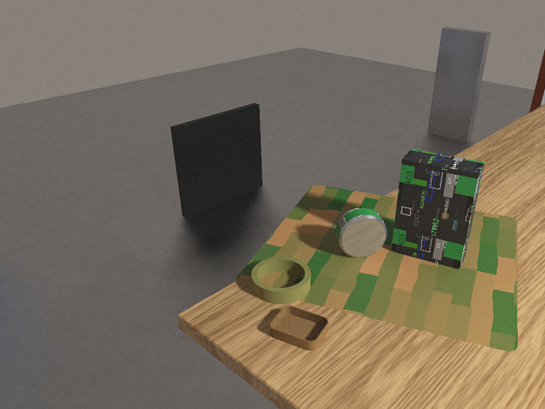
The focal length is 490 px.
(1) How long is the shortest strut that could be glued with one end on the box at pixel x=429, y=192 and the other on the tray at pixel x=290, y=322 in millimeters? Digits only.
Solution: 233
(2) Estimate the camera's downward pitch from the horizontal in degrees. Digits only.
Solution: 28
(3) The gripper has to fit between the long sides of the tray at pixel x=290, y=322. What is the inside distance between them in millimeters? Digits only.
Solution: 52
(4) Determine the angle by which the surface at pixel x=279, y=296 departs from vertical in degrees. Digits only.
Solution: 0
